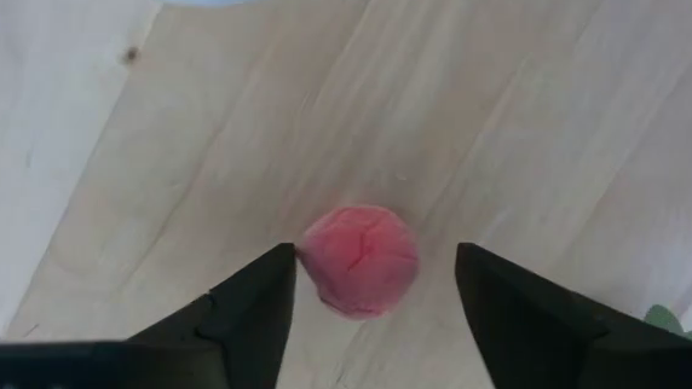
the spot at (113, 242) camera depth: 0.112 metres
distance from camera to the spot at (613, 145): 0.122 metres
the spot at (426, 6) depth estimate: 0.109 metres
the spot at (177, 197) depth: 0.112 metres
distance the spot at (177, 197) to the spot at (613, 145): 0.134 metres
